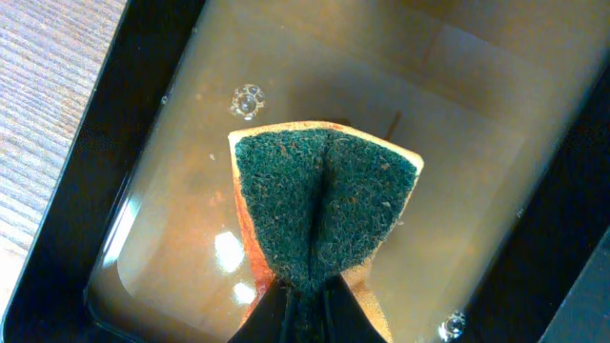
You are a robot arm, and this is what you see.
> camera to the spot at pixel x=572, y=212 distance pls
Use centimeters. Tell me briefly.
Around 12.4 centimetres.
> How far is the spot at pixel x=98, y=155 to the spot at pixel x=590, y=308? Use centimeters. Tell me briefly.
Roughly 23.2 centimetres.
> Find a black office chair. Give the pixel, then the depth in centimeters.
There isn't a black office chair in this view.
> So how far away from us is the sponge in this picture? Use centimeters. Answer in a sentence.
It's 8.9 centimetres away.
